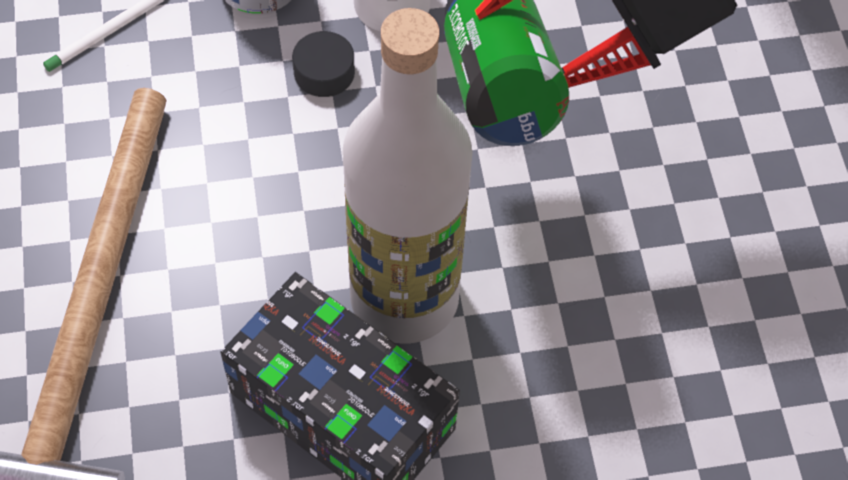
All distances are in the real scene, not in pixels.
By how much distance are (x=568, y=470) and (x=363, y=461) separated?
14.9cm

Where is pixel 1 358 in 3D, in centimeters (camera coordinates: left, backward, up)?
(28.5, -98.8, -8.0)

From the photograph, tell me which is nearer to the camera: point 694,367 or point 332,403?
point 332,403

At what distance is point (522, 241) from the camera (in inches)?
40.93

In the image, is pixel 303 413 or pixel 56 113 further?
pixel 56 113

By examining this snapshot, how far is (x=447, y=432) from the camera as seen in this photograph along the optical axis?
37.52 inches

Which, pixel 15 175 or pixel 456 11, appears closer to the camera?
pixel 456 11

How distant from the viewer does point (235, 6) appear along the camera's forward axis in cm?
112.4

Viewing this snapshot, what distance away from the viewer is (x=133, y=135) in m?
1.05

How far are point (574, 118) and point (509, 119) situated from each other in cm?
22.1

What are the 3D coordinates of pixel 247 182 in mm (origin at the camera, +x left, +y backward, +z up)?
(128, -1058, 42)

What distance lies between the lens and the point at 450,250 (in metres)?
0.91

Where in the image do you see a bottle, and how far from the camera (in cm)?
[406, 190], 82.9 cm

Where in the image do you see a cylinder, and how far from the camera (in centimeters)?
(323, 64), 108.3 centimeters

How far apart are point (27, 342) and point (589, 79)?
41.7cm

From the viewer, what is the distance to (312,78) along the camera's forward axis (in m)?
1.08

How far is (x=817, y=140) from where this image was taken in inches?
42.75

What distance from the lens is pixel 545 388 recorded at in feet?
3.23

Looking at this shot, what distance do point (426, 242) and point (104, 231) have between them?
0.844ft
